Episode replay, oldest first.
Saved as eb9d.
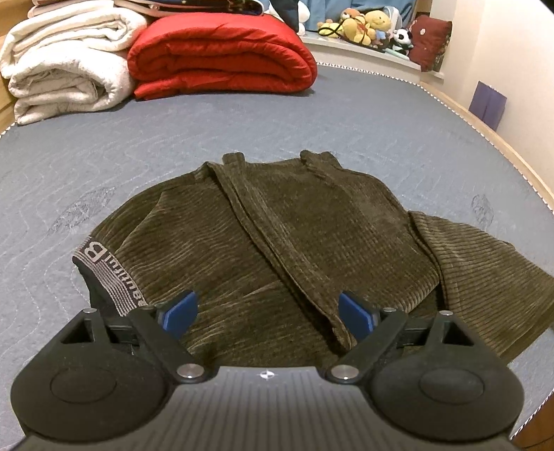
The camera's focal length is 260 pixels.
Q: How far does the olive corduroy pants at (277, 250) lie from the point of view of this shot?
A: About 27.8 centimetres
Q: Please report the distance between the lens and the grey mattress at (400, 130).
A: About 65.7 centimetres
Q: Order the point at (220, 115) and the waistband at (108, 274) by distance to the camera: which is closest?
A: The waistband at (108, 274)
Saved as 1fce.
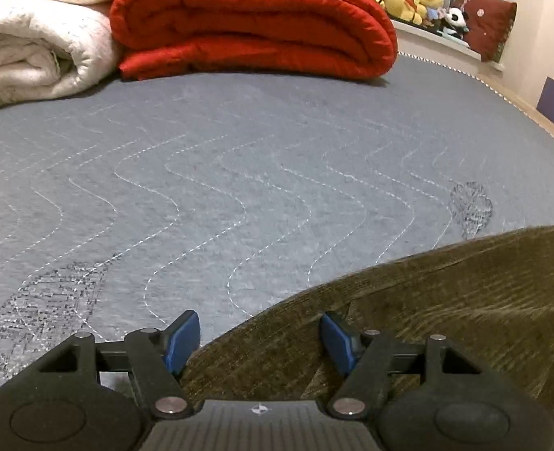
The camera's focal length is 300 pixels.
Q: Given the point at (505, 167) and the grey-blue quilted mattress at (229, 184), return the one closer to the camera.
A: The grey-blue quilted mattress at (229, 184)
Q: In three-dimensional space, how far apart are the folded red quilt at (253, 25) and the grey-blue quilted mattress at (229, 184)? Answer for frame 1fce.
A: About 36.7 centimetres
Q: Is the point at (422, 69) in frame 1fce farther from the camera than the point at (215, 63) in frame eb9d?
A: Yes
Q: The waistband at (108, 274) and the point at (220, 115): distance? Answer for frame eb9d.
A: About 48.0 centimetres
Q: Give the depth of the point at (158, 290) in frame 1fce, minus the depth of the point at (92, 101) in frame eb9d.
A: -40.5 centimetres
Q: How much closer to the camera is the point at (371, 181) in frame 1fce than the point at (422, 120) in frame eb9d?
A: 48.1 centimetres
